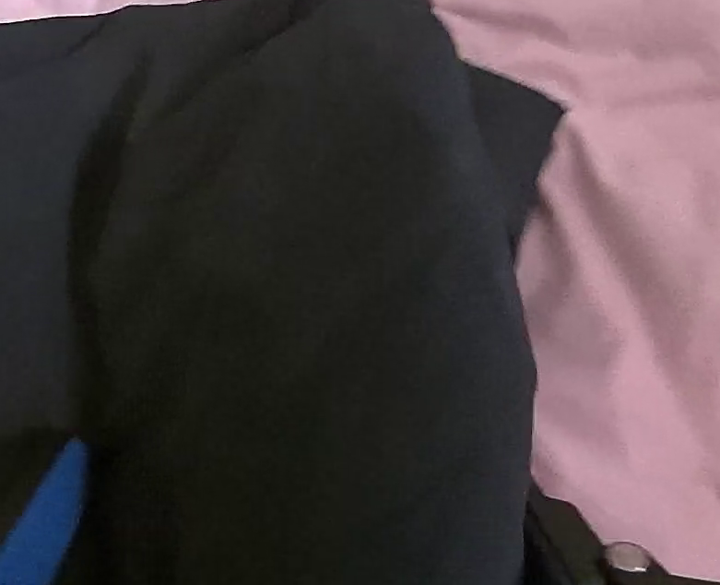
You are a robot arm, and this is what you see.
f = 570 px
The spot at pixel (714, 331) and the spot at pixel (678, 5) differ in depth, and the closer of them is the spot at pixel (714, 331).
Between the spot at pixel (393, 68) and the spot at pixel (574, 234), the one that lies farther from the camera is the spot at pixel (574, 234).
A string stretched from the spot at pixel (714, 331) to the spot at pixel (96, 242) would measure 17.9 cm.
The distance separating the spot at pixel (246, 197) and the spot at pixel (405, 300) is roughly 3.8 cm.
